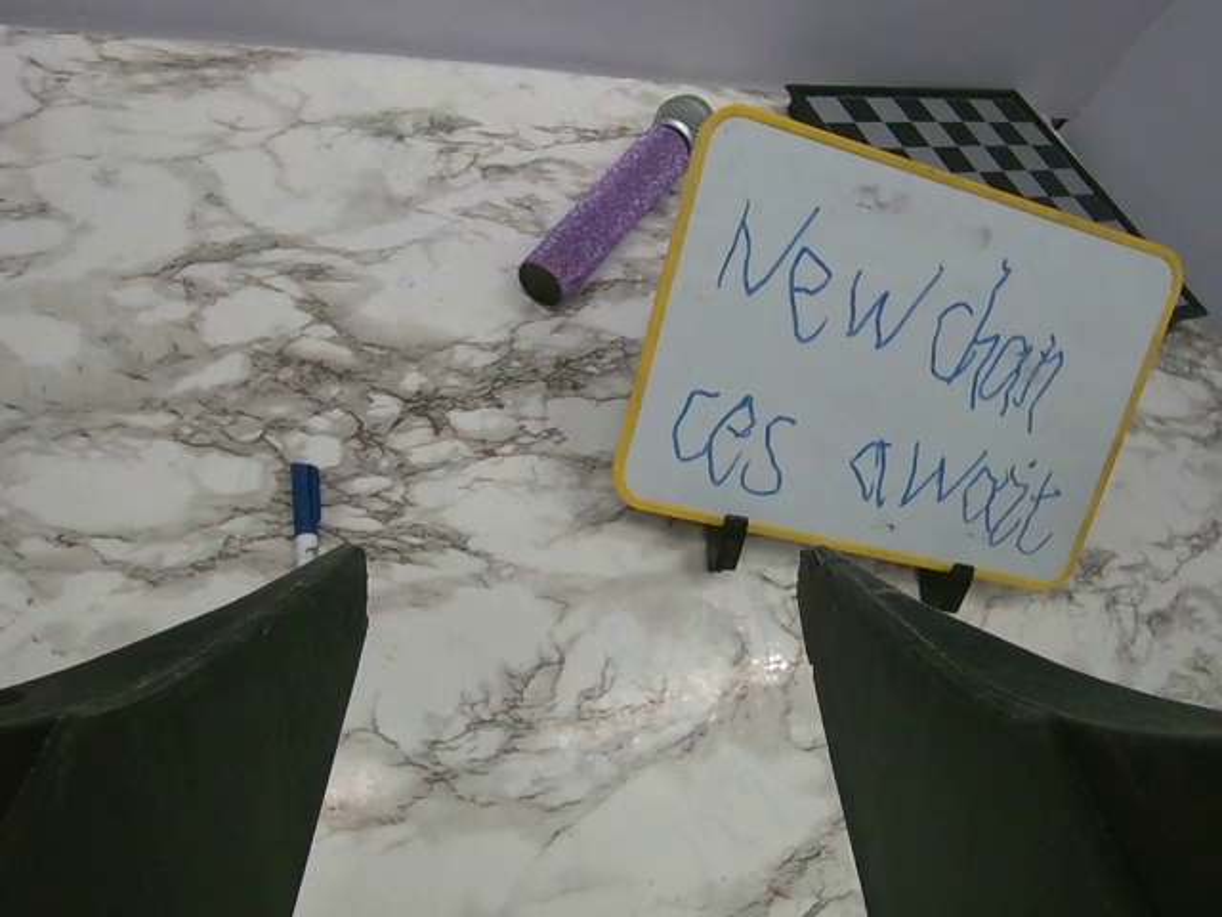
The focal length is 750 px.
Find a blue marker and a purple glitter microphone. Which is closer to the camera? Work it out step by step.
Blue marker: pixel (304, 512), depth ≈ 37.1 cm
Purple glitter microphone: pixel (608, 214), depth ≈ 50.3 cm
Compare the depths: 37.1 < 50.3
Closer: blue marker
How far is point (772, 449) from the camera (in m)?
0.410
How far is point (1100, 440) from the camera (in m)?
0.443
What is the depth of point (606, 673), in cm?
38.2
